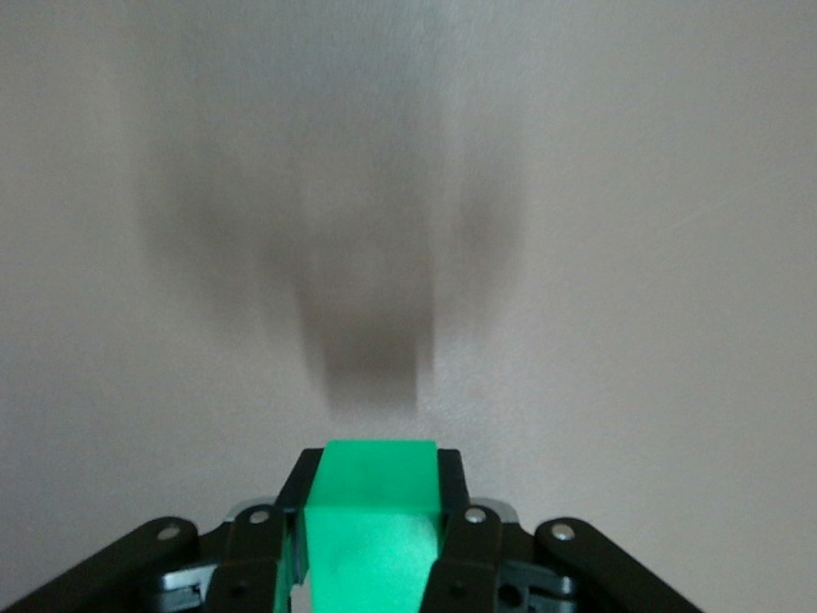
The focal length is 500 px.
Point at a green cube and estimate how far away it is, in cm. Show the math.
Location: (374, 517)
Endpoints: (304, 526), (439, 526)
Apparent size = 439 - 304 = 135 px
Real size ≈ 3.2 cm
Depth = focal length * real size / apparent size = 500 * 3.2 / 135 = 11.9 cm
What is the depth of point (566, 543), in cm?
10.5
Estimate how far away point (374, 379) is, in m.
0.20
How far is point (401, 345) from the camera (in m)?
0.20
